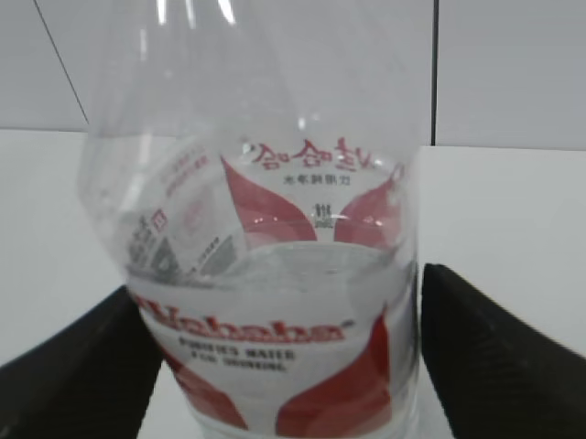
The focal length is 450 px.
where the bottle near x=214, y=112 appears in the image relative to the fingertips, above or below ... above
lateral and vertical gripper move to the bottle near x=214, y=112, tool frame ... left: 0.070 m, down: 0.032 m
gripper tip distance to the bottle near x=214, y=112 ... 0.363 m
